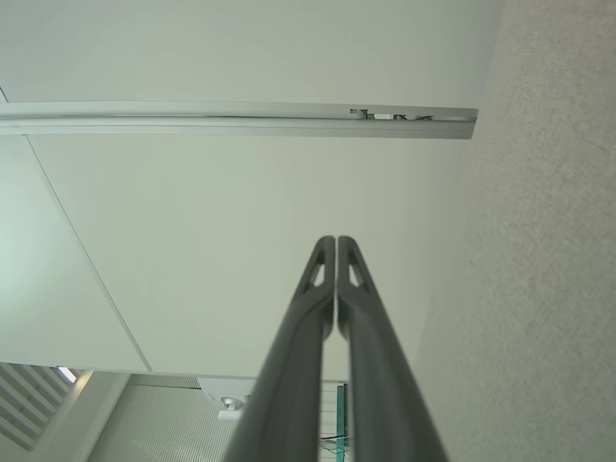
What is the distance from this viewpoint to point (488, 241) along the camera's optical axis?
281mm

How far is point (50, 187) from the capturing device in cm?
81.2

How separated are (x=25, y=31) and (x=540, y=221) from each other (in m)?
0.88

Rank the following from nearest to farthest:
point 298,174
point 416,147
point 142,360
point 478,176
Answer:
point 478,176, point 416,147, point 298,174, point 142,360

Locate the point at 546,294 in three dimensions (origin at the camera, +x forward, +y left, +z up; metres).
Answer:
(0.195, -0.162, -0.043)

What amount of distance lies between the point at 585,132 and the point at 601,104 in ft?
0.06

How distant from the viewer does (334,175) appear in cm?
70.0

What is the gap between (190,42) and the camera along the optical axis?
0.57 m

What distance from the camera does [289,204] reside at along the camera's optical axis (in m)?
0.76

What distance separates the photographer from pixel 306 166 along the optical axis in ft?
2.28

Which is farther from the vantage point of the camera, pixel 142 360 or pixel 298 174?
pixel 142 360

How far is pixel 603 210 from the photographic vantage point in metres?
0.15

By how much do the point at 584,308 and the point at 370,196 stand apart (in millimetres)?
570

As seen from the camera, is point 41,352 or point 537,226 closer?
point 537,226

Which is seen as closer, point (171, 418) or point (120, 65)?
point (120, 65)

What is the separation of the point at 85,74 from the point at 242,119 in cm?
31.5

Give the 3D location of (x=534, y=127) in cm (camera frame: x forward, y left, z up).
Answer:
(21.4, -16.9, 7.8)

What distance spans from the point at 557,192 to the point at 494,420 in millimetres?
210

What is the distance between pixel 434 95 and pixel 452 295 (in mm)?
403

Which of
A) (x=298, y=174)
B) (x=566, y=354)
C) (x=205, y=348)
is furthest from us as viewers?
(x=205, y=348)

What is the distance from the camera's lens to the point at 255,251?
85.5cm

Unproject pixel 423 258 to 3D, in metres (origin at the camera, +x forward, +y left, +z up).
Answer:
(0.808, -0.307, -0.074)

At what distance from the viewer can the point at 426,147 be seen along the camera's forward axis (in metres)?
0.64
